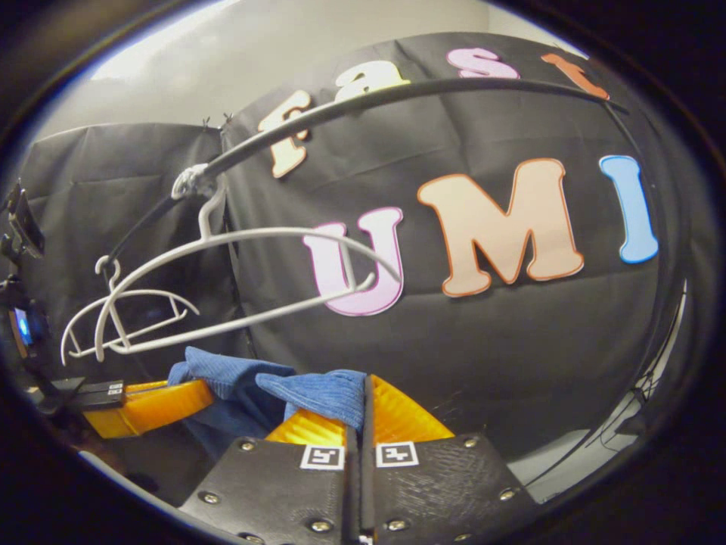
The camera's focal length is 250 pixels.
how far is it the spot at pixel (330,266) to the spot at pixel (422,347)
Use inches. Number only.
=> 13.8
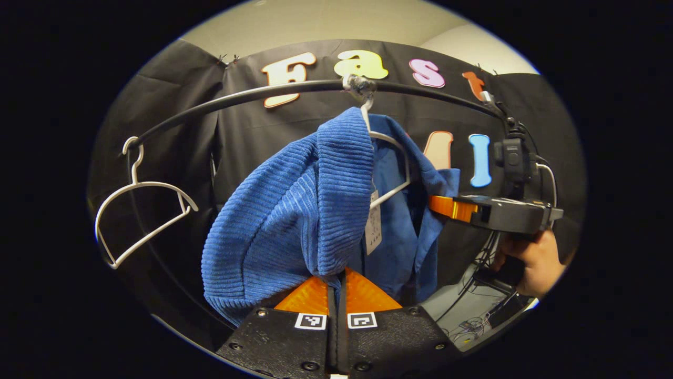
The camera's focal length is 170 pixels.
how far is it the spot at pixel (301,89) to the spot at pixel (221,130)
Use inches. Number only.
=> 25.3
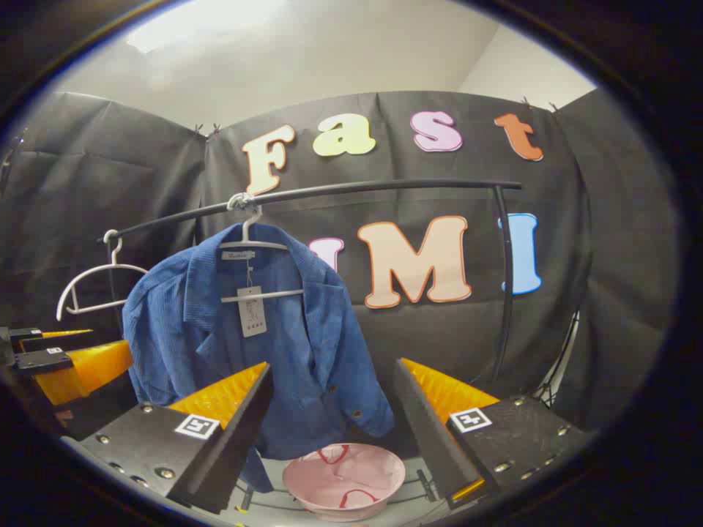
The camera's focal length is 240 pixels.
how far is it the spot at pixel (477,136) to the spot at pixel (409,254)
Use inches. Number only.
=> 23.9
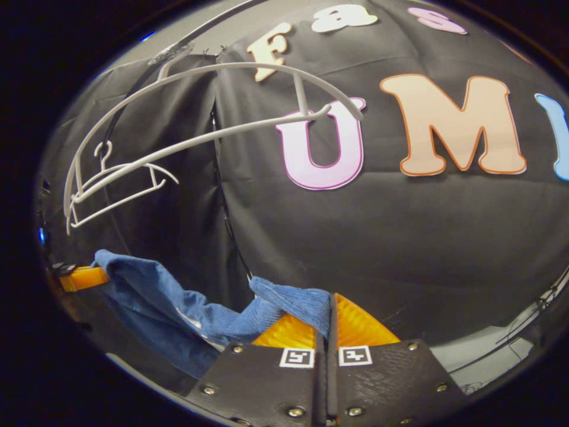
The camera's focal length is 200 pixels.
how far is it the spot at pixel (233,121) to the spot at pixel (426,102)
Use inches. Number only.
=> 27.8
